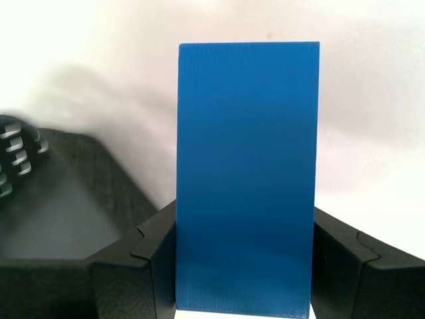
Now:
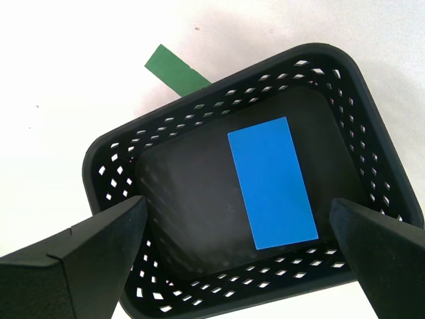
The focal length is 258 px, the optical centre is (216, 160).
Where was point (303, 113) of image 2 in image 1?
[87, 169]
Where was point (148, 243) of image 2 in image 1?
out of view
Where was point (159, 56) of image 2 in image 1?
out of view
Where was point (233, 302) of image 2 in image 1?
out of view
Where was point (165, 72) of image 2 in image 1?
out of view
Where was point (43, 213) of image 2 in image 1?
out of view
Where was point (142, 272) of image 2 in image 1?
out of view
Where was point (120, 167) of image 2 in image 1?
out of view
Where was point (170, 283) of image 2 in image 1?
out of view
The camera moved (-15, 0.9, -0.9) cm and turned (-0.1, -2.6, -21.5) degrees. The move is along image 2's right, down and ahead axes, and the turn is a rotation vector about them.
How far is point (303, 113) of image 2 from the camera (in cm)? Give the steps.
Same point in image 1: (87, 169)
Lens distortion: small
Without the rotation = (87, 169) rotated by (0.1, 2.6, 21.5) degrees = (107, 124)
Shift in x = 107 - 303 = -196 px
Pixels from centre = 107 - 216 = -109 px
Depth = (focal length * move right - pixels from centre * move ahead) / shift = (258 * (-15) - (-109) * (-0.9)) / (-196) = (-3870 - 98.1) / (-196) = -3968.1 / (-196) = 20.2 cm
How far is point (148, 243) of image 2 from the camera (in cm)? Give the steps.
Same point in image 1: out of view, so can't triangulate
Depth by eye ~ 21.0 cm
